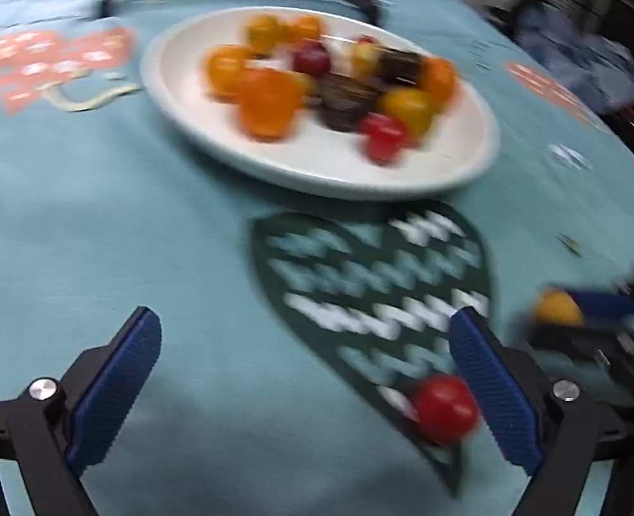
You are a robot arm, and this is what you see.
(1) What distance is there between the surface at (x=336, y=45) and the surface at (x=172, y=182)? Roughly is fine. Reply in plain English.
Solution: Looks like 24 centimeters.
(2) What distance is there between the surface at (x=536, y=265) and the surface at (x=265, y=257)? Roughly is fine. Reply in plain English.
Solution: Looks like 17 centimeters.
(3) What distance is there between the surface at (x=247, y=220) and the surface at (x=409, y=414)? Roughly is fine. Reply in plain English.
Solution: Looks like 12 centimeters.
